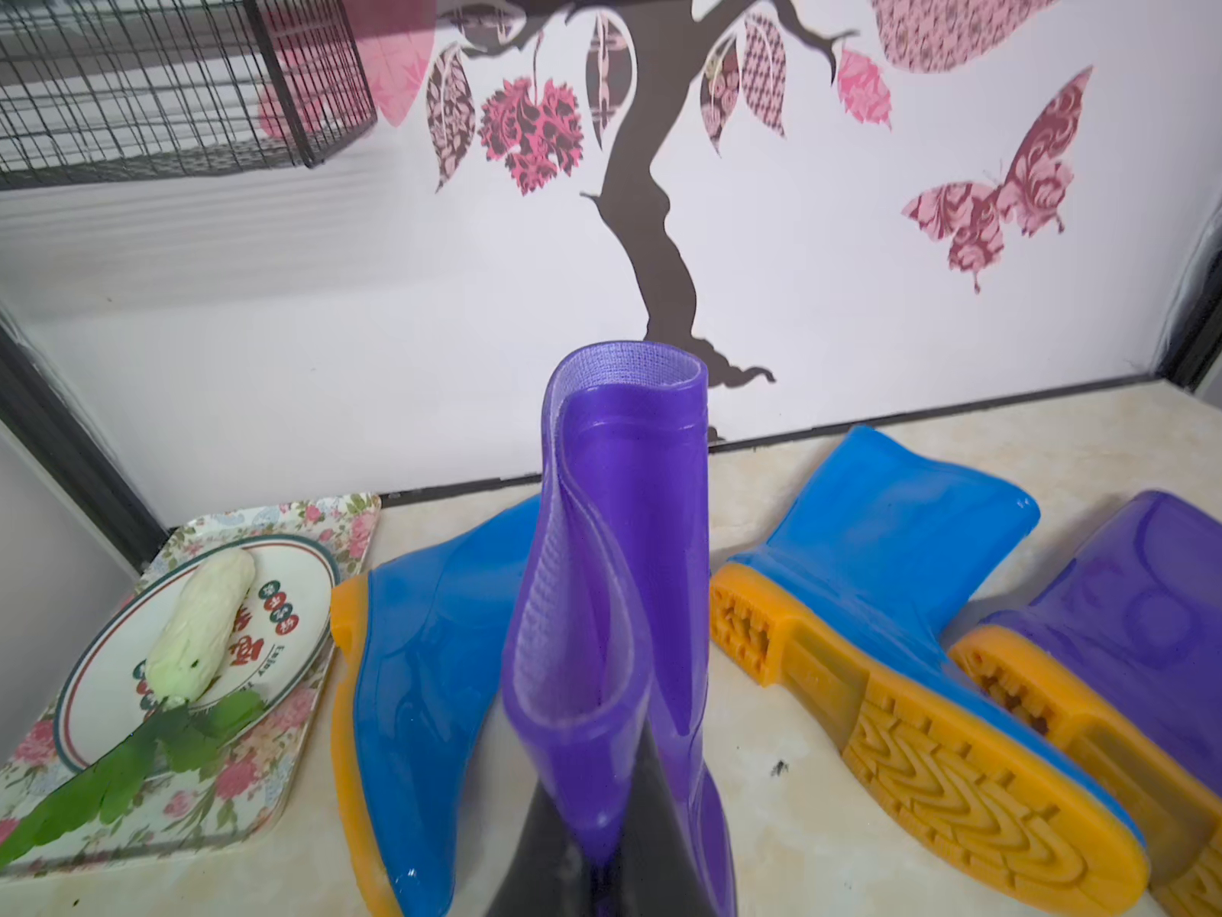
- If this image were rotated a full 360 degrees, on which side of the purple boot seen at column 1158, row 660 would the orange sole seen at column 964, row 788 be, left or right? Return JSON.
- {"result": "left"}
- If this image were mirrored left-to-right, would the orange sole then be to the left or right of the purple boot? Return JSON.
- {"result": "right"}
